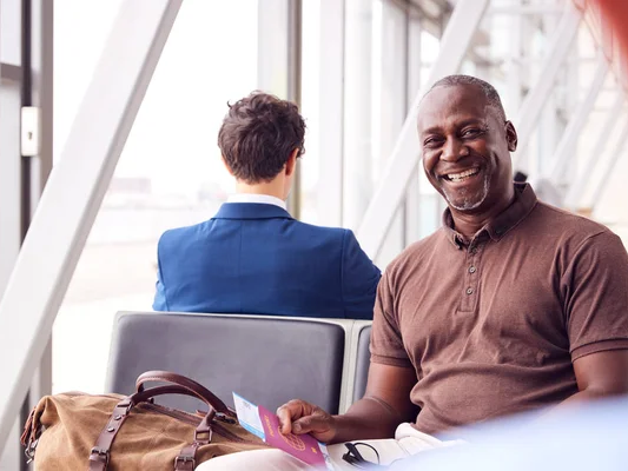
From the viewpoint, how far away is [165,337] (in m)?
2.55

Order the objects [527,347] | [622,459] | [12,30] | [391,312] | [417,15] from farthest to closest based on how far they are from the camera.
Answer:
[417,15], [12,30], [391,312], [527,347], [622,459]

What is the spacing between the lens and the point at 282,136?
273cm

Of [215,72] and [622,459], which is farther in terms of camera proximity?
[215,72]

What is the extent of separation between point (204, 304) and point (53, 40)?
1.24 metres

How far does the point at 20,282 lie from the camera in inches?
93.9

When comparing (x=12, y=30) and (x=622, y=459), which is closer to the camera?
(x=622, y=459)

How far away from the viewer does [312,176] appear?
599 centimetres

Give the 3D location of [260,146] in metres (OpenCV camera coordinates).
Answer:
(-0.17, -0.28, 2.69)

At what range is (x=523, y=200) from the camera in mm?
1974

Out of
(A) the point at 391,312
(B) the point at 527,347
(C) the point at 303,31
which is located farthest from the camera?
(C) the point at 303,31

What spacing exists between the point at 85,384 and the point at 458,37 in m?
2.38

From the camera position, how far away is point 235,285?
257cm

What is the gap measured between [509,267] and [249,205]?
0.94 meters

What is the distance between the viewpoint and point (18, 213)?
307cm

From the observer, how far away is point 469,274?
6.39 ft

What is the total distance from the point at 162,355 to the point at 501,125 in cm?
119

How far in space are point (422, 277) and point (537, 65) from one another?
39.9 ft

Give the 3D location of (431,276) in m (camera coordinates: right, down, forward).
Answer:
(0.28, 0.10, 2.04)

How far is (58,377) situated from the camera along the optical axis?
11.2 feet

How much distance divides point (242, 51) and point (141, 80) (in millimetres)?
2805

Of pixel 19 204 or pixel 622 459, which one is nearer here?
pixel 622 459

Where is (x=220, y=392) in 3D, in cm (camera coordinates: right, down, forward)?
(-27, 45, 246)
